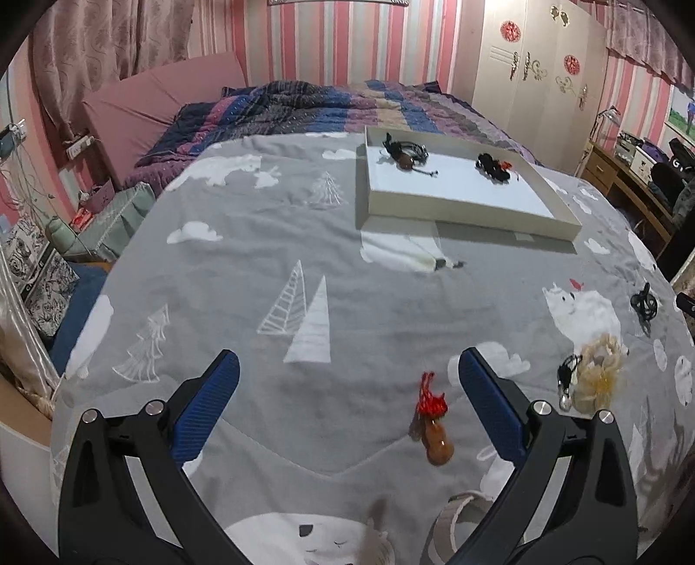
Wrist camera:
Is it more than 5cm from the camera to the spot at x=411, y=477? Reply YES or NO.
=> YES
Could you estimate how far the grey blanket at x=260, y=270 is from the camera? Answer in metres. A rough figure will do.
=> About 0.25m.
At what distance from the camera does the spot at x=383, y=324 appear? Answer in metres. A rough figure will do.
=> 0.21m or so.
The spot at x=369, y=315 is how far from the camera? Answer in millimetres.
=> Looks like 219mm.
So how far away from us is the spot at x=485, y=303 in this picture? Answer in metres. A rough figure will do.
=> Somewhere near 0.23m.
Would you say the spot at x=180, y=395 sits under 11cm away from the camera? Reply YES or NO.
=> YES
